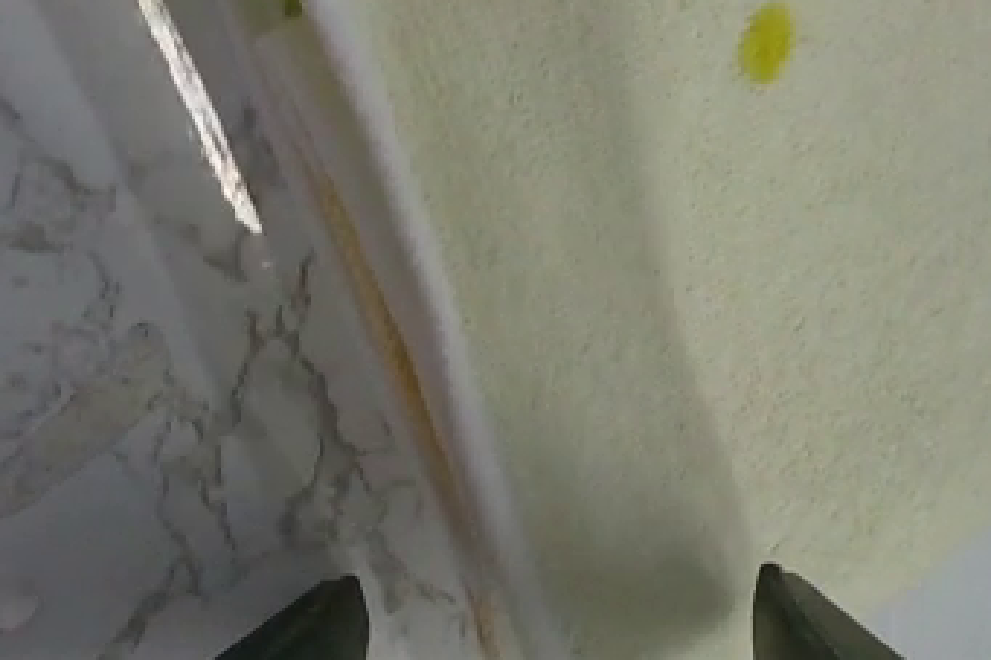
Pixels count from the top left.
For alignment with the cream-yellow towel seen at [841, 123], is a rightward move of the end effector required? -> yes
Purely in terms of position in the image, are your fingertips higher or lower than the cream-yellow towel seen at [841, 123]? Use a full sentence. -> In the image, the fingertips appear lower than the cream-yellow towel seen at [841, 123].
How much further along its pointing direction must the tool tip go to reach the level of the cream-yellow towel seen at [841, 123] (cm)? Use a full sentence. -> The gripper's remaining advance to be level with the cream-yellow towel seen at [841, 123] is 5.8 centimetres.
